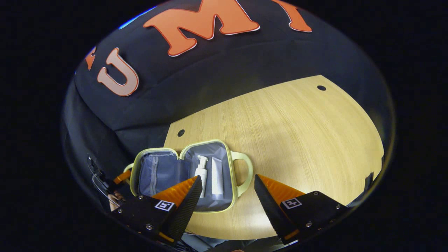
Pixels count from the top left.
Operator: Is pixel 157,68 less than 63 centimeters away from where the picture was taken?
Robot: yes
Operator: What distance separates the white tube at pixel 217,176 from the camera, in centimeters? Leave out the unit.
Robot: 34.1
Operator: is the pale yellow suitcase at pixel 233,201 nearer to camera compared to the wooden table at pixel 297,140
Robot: yes
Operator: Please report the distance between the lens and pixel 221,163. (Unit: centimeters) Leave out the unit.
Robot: 38.3
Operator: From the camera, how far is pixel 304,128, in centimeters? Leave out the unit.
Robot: 34.9
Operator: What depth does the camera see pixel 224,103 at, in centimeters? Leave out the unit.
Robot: 60.9
